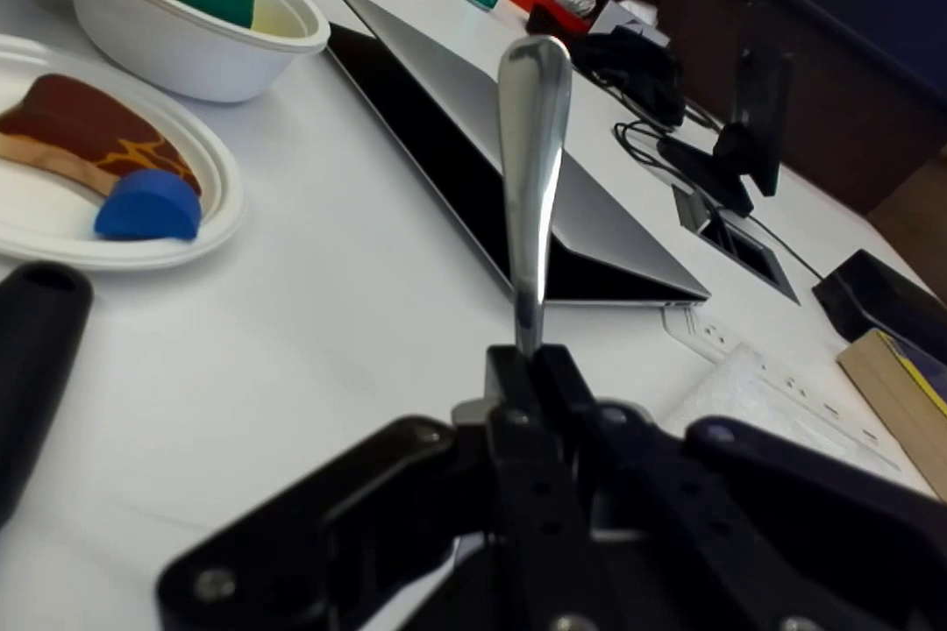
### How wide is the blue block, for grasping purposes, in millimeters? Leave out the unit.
35

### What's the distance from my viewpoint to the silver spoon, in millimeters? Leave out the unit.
170

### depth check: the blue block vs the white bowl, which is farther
white bowl

